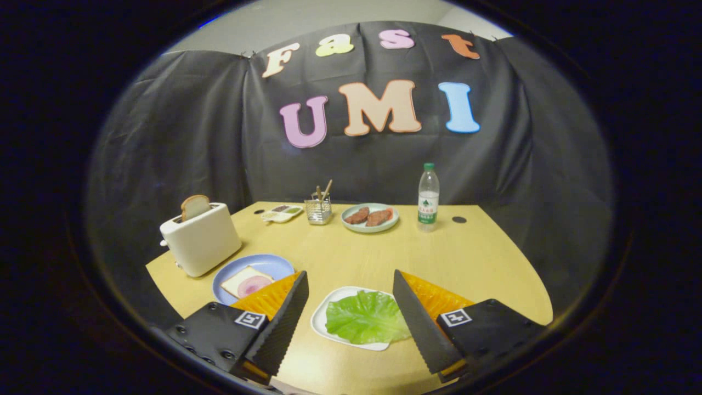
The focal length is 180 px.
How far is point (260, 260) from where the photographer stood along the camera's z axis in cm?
39.8

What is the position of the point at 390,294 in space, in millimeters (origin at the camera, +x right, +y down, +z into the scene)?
(66, 203, 308)

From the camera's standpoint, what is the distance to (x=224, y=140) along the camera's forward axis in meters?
0.794

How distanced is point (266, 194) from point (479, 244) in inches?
46.37

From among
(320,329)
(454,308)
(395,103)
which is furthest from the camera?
(395,103)

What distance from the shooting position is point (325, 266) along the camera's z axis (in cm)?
41.8

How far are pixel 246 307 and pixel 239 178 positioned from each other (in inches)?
45.62

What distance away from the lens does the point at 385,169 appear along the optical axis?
871mm

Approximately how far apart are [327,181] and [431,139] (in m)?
0.604

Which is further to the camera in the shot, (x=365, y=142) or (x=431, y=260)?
(x=365, y=142)

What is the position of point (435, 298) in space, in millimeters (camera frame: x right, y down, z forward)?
(50, 68, 91)

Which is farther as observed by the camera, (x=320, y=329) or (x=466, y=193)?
(x=466, y=193)

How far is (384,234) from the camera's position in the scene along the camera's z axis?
1.823ft

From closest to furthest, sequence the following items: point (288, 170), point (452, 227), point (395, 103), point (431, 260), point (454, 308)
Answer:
point (454, 308)
point (431, 260)
point (452, 227)
point (395, 103)
point (288, 170)

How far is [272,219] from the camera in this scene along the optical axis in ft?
2.264

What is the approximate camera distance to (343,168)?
0.926m

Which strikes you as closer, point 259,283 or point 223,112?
point 259,283

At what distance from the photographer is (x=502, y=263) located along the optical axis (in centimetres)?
32.8

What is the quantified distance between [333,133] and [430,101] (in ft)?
1.731

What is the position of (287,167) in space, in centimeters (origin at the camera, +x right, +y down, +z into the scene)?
(-41.2, -25.6, 99.4)

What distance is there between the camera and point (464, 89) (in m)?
0.574

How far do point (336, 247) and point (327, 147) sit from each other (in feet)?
2.087

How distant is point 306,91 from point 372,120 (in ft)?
1.433
